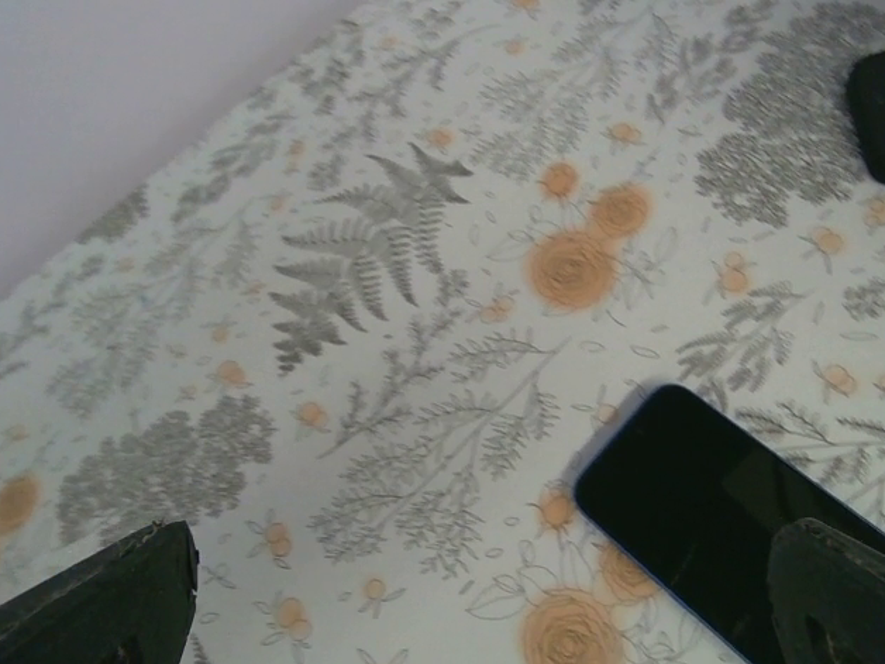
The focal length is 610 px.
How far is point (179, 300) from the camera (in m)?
0.36
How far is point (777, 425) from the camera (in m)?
0.26
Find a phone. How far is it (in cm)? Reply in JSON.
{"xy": [688, 492], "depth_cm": 25.0}
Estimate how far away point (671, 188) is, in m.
0.32
